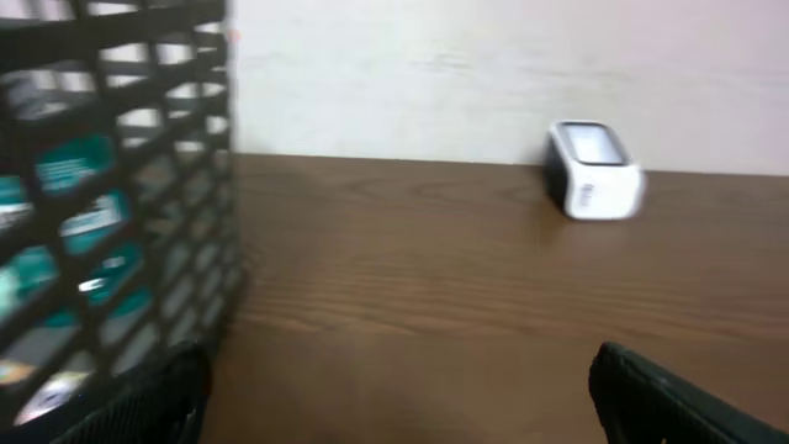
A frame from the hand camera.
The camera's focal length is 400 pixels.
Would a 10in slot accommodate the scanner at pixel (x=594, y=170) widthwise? yes
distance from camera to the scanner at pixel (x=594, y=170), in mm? about 464mm
